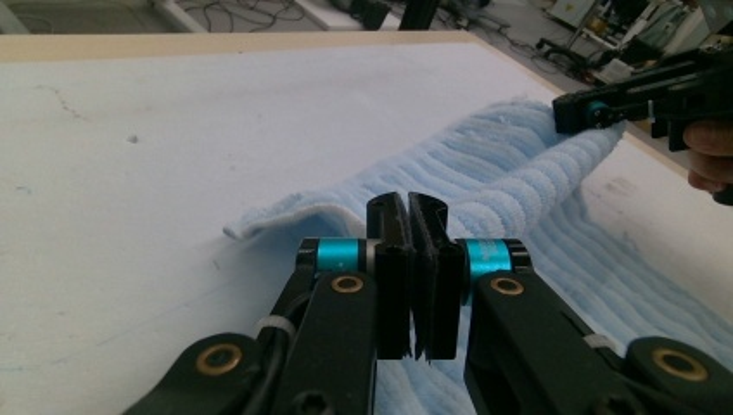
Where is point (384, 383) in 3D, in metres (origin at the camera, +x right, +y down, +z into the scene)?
(0.007, 0.073, 0.156)

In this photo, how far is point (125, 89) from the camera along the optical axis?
248 millimetres

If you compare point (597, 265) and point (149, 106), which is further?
point (597, 265)

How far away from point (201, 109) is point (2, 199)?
12.1 centimetres

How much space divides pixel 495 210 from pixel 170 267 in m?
0.154

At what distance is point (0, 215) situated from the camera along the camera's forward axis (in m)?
0.164

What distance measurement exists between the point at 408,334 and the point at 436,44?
0.512 metres

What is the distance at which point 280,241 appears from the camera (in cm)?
19.9

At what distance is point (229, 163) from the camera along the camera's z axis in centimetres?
23.0

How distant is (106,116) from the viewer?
0.226 meters

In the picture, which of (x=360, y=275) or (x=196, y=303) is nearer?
(x=360, y=275)

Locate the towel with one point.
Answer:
(519, 163)

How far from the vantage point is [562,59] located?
10.163ft

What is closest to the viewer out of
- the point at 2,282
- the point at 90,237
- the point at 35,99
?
the point at 2,282

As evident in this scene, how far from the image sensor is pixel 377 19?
7.263 feet

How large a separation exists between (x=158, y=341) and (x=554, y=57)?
11.873 ft

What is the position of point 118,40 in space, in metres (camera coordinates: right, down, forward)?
(-0.192, -0.129, 0.287)

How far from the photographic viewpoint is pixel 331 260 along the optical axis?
83 millimetres
